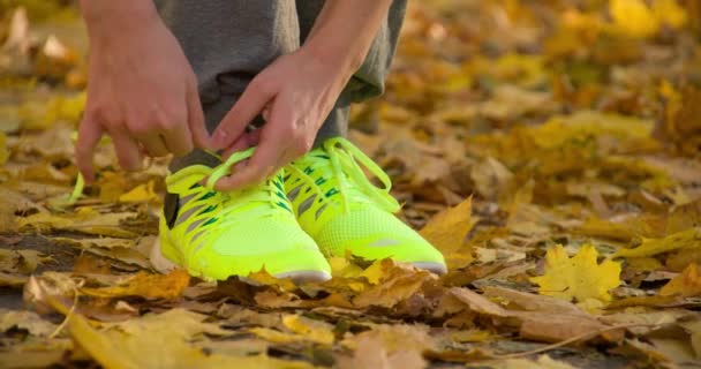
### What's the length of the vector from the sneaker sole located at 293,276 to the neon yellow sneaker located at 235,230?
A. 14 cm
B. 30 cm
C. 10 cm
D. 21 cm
C.

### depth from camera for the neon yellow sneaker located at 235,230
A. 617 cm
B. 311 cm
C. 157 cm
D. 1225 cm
C.

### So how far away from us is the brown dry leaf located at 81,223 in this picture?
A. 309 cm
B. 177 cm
B.

